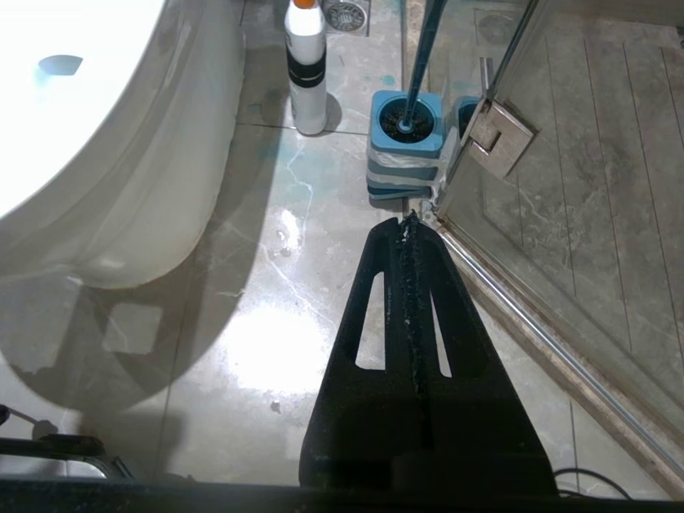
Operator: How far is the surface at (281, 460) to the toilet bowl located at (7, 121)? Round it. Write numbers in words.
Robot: fifty-five centimetres
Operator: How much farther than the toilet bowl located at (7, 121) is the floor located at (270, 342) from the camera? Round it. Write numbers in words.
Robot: fifteen centimetres
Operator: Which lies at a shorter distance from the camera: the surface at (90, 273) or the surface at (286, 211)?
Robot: the surface at (90, 273)
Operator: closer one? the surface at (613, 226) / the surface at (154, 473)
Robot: the surface at (613, 226)
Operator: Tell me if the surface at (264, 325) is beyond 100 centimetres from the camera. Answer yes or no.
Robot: no
